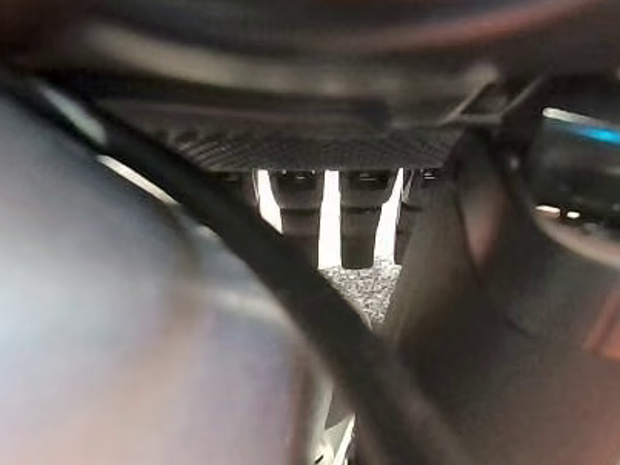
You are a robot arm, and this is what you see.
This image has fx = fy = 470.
- depth from camera for the spot at (246, 365)
Report lengths in inches.
- 3.0 inches from the camera.
- Camera-to-spot at (377, 356) range? Report lengths in inches.
- Depth: 2.3 inches.
- depth of the spot at (431, 142)
Report lengths in inches.
- Depth: 2.8 inches.
- How far does the spot at (246, 123) lie from the point of view of this shot? Report lengths in inches.
- 2.8 inches from the camera.
